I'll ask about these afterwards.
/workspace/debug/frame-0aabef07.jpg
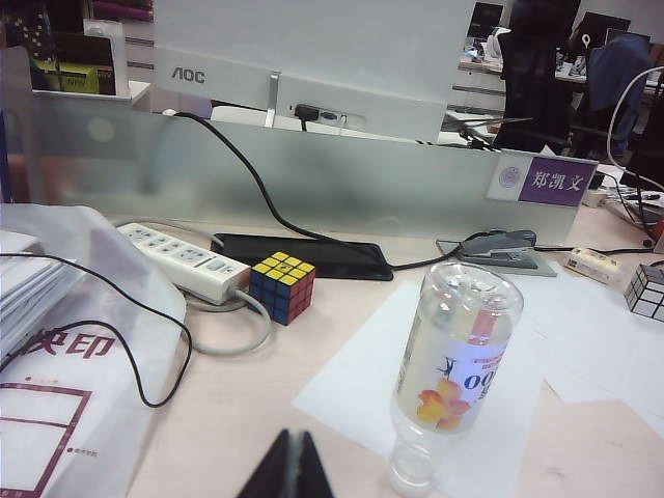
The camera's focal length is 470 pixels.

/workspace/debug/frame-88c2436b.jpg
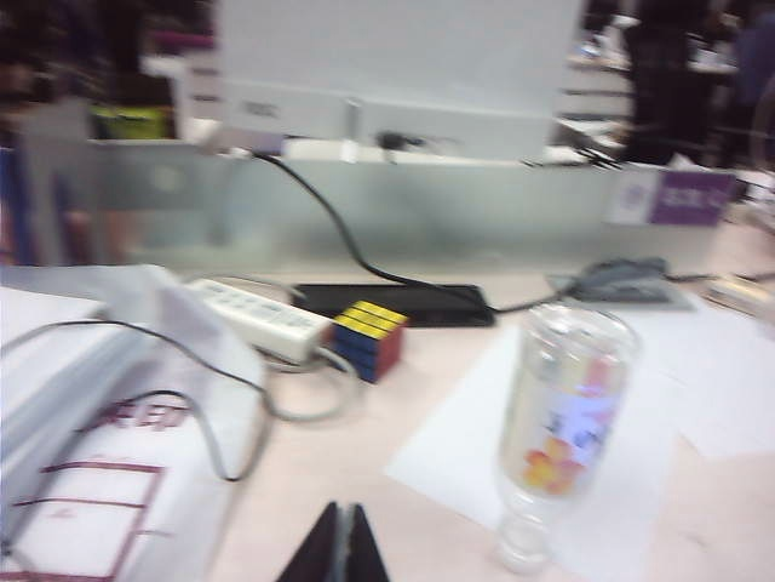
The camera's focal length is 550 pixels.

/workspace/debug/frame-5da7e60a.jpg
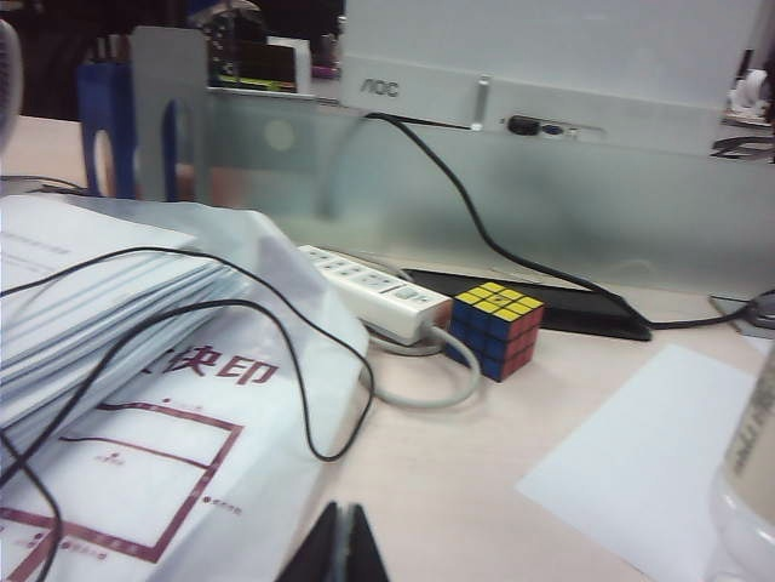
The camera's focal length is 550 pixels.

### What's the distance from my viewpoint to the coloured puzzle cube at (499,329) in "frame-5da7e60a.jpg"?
441 millimetres

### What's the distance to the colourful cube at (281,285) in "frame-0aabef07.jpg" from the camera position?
533 millimetres

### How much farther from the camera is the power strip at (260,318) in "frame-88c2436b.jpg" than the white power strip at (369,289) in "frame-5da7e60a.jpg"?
94 millimetres

